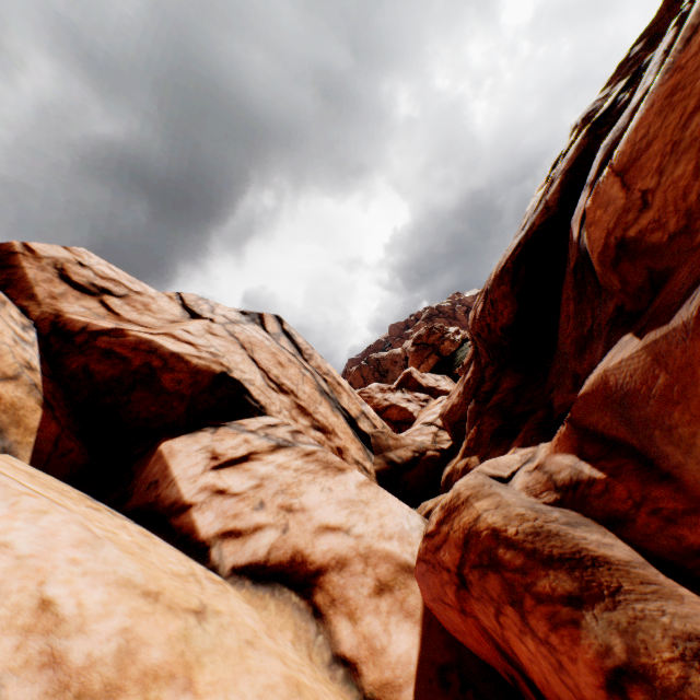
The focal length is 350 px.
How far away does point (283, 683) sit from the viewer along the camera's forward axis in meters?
3.15

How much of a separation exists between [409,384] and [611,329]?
31.7 meters

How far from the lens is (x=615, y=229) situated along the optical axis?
4875 millimetres

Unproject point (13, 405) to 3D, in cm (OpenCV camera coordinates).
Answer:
(-776, 127, 808)

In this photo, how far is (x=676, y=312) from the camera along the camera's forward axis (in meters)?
3.39

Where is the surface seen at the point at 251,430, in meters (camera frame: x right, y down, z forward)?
(-2.95, 2.39, 10.42)

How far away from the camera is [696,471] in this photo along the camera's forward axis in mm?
3205

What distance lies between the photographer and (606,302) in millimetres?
5961

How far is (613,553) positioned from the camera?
330 centimetres

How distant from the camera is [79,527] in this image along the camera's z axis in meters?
3.79

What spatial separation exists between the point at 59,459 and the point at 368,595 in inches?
328

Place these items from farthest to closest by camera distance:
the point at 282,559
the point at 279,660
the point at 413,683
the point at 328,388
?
the point at 328,388 > the point at 282,559 > the point at 413,683 > the point at 279,660

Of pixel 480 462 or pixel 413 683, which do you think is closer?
pixel 413 683

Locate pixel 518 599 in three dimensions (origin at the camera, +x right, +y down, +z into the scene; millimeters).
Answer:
(1634, 2417, 3385)

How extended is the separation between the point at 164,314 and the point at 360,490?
36.9 feet

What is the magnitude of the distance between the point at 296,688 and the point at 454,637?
2.80 metres

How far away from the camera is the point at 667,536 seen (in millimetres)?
3264

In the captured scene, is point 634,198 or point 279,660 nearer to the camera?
point 279,660

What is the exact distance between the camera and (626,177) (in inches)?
184

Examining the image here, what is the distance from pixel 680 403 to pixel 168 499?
28.8 feet

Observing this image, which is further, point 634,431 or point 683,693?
point 634,431

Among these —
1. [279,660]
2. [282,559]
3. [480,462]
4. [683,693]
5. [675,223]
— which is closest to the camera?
[683,693]

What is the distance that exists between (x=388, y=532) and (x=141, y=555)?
170 inches
